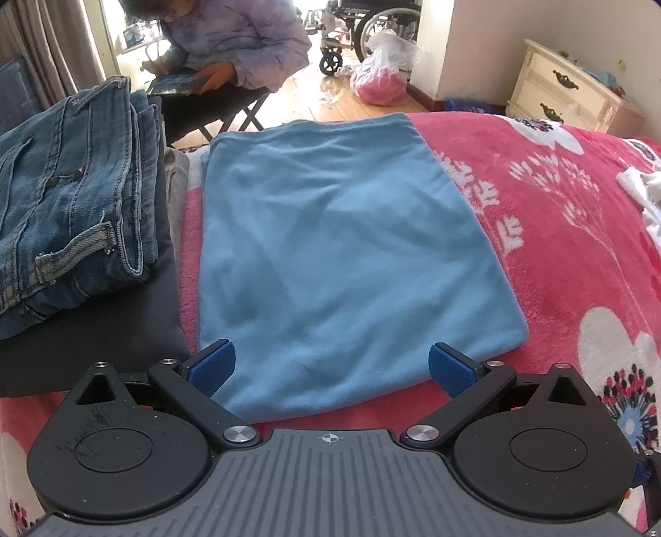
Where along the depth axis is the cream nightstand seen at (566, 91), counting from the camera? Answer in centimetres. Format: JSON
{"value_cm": 86.1}
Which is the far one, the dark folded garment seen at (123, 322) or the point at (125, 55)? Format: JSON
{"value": "point at (125, 55)"}
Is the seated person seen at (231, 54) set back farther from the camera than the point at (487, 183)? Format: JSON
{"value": true}
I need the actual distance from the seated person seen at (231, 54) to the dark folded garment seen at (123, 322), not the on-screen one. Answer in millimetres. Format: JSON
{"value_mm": 843}
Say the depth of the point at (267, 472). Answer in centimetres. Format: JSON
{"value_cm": 4.9}
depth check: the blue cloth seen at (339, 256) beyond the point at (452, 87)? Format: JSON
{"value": false}
